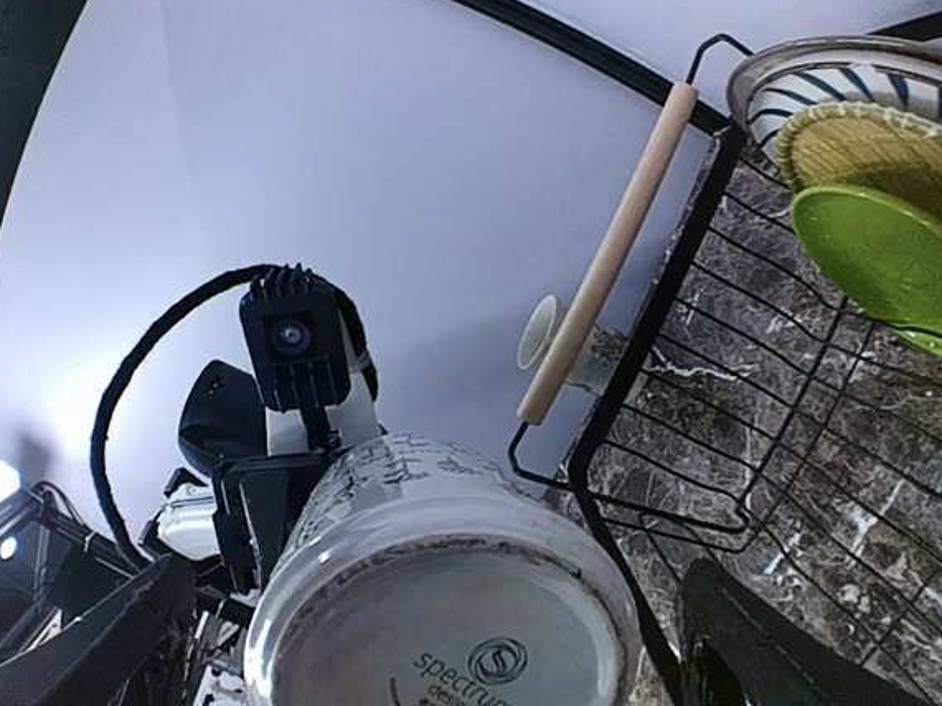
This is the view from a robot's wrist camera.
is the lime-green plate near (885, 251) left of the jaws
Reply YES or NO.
NO
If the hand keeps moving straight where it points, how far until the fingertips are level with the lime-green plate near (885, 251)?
The lime-green plate near (885, 251): 16.5 centimeters.
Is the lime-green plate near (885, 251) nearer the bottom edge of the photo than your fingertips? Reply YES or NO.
NO.
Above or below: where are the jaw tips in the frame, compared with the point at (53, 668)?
The jaw tips appear above the point at (53, 668) in the frame.
